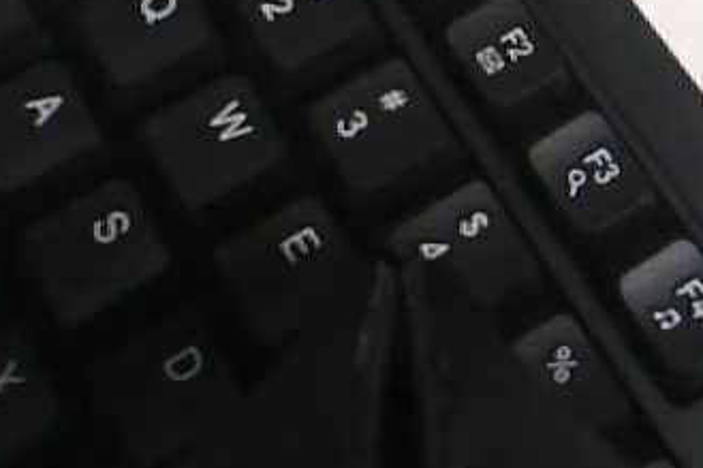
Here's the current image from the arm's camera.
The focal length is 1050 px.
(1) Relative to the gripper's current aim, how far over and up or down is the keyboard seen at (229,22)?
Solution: 21 mm left, then 34 mm up
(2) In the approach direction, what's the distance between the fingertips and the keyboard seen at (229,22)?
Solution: 34 mm
